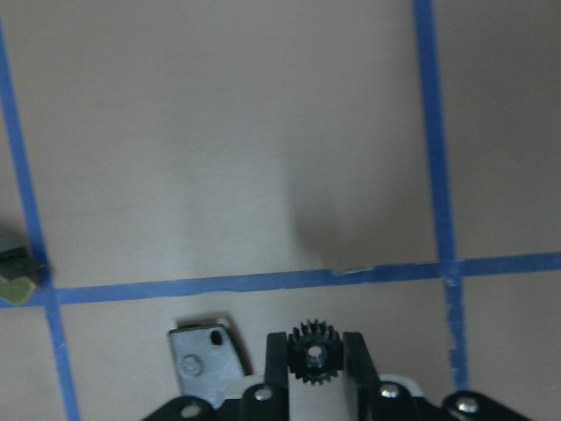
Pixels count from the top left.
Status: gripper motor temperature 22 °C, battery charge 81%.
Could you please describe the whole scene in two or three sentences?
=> A two-fingered gripper is holding a small toothed gear above a plain flat surface marked into a grid with lines of tape. A flat metallic piece with a hole lies near the gripper, and another small object is partly visible at the left edge.
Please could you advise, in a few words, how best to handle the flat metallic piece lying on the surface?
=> Grasp it gently by opposite edges.
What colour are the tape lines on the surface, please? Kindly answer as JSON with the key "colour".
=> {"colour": "blue"}
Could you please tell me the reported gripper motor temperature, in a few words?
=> 22 °C
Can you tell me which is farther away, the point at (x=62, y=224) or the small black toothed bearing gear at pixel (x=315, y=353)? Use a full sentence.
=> Of the two, the point at (x=62, y=224) and the small black toothed bearing gear at pixel (x=315, y=353), the farther is the point at (x=62, y=224).
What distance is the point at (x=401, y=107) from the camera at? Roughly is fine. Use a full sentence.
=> From the lens, the point at (x=401, y=107) is about 21 cm away.
